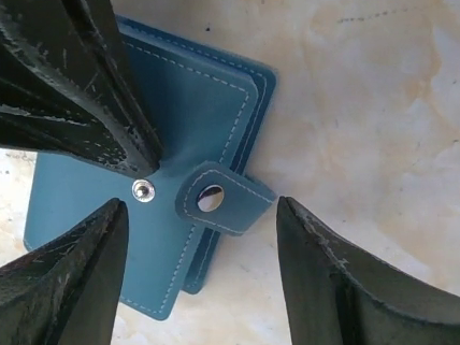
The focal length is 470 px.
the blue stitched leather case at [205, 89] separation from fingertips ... 1.5 inches.
